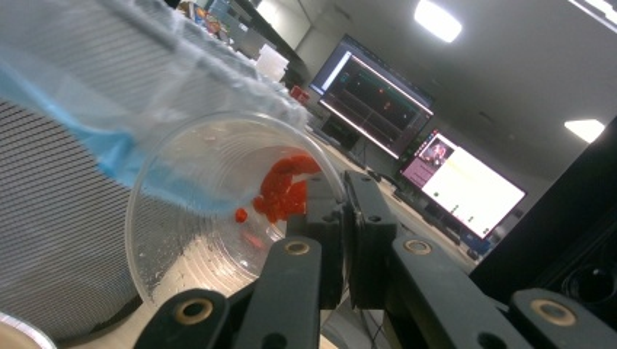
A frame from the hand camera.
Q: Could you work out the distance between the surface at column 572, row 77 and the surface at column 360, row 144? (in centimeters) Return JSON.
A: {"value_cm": 241}
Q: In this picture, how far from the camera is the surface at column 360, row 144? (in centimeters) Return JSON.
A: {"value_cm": 189}
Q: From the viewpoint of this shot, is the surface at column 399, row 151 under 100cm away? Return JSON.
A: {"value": false}
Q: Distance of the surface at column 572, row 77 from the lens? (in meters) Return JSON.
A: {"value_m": 2.85}
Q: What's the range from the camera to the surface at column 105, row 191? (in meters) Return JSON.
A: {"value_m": 0.20}
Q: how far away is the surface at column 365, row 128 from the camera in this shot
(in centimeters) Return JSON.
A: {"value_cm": 178}
